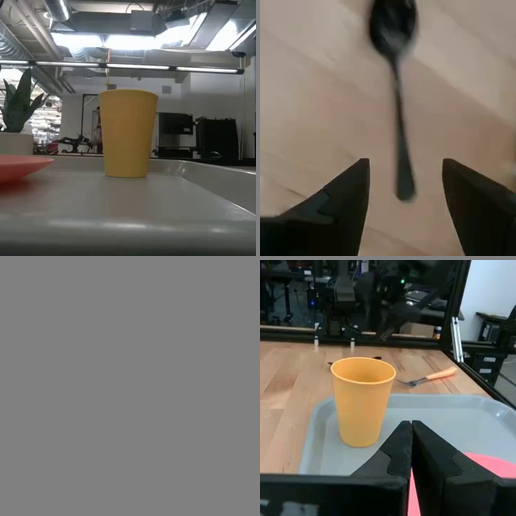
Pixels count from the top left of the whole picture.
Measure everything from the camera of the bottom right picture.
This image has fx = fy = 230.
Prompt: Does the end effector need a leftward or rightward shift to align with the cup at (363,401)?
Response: Aligning the TCP with the cup at (363,401) requires a shift to the left.

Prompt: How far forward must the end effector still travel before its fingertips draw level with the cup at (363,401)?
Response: The remaining forward travel before the fingers are even with the cup at (363,401) is 15.8 centimeters.

